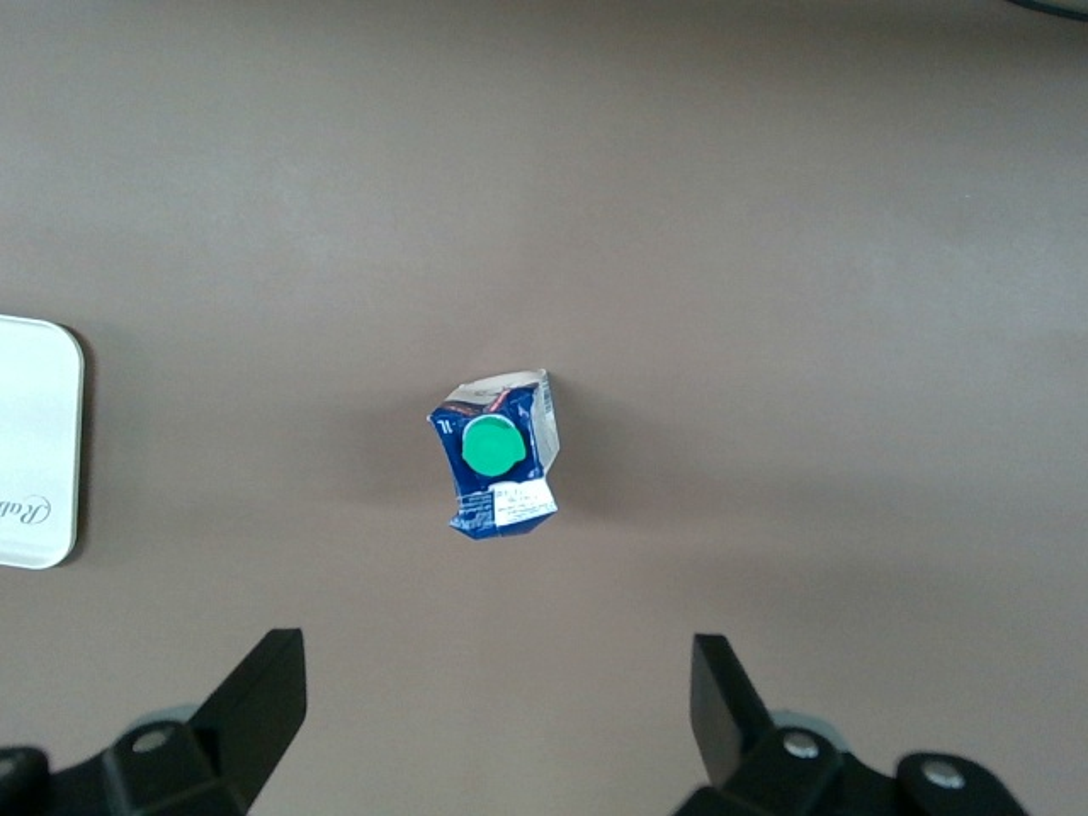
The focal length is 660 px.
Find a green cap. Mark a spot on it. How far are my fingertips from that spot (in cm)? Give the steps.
Where the fingertips would meet: pixel (505, 650), depth ≈ 16.4 cm
Green cap: pixel (493, 446), depth ≈ 36.7 cm
Forward = object depth − fingertip depth = 36.7 − 16.4 = 20.3 cm
Right of the fingertips ≈ -2.0 cm
Down from the fingertips ≈ -4.0 cm
Total distance = √(forward² + right² + down²) = √(20.3² + (-2.0)² + (-4.0)²) = 20.8 cm
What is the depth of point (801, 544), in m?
0.569
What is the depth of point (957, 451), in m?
0.555
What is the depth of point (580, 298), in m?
0.547
